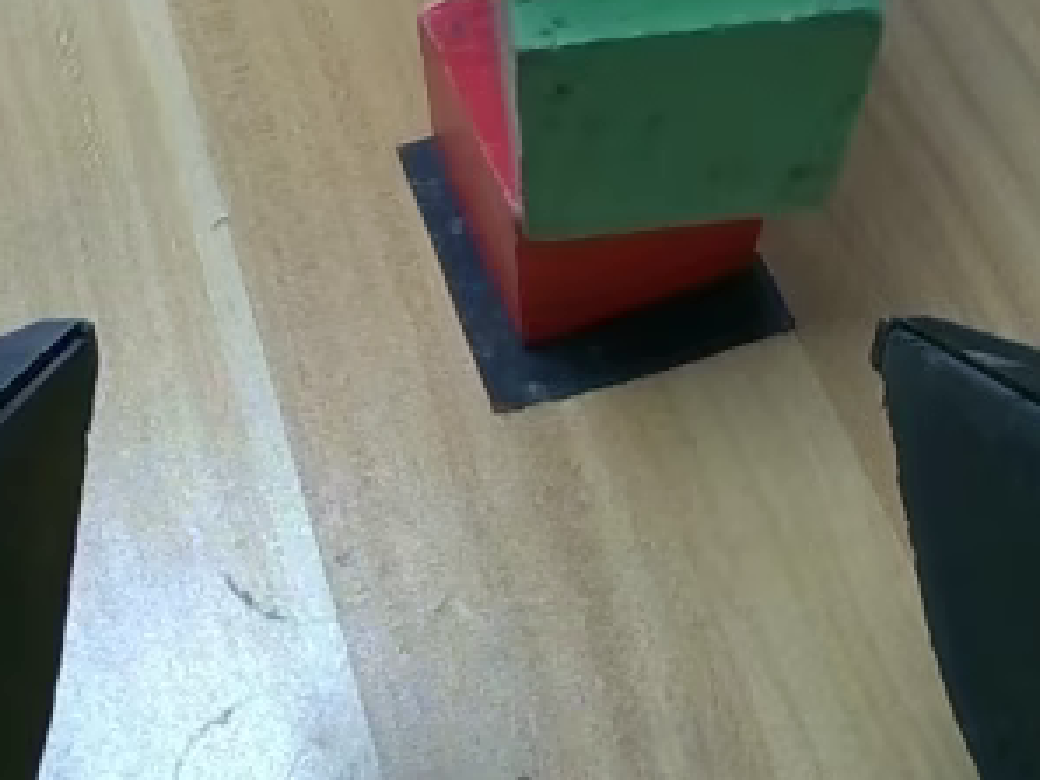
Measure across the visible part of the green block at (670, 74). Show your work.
Actual size ~ 3.8 cm
Edges: (512, 93), (877, 51)
Size in pixels = sqrt((877 - 512)**2 + (93 - 51)**2) = 367 px
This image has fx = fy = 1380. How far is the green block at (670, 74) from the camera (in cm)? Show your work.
Distance from the camera = focal length * actual size / size in pixels = 1380 * 3.8 / 367 = 14.3 cm
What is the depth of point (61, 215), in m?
0.24
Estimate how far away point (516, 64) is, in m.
0.14
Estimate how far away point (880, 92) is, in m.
0.23
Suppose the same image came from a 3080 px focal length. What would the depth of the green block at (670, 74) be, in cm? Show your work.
Distance from the camera = focal length * actual size / size in pixels = 3080 * 3.8 / 367 = 31.9 cm
